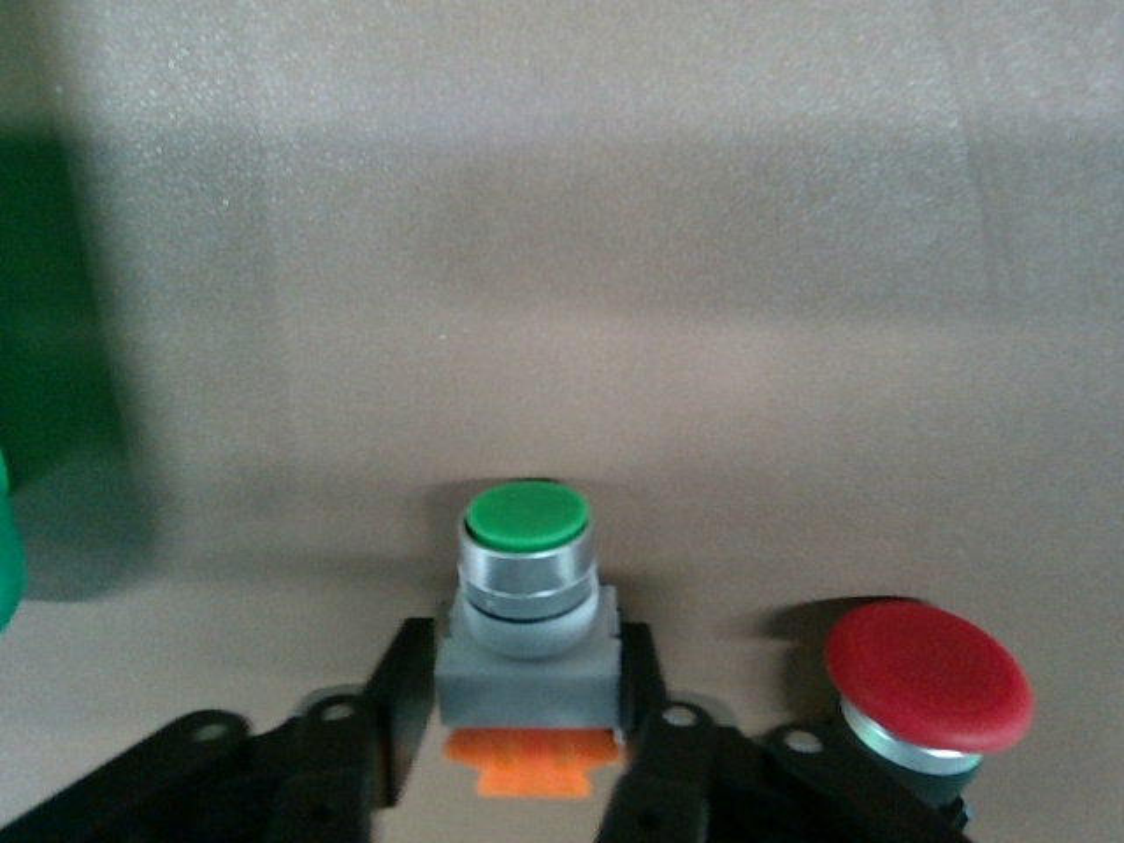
Q: Need depth of the orange-marked button at (520, 763) from the camera. In centimetres, please. No need to be exact.
A: 14
Q: Need to know how long the orange-marked button at (520, 763) is before moving on. In centimetres, please. No need to be exact.
A: 3
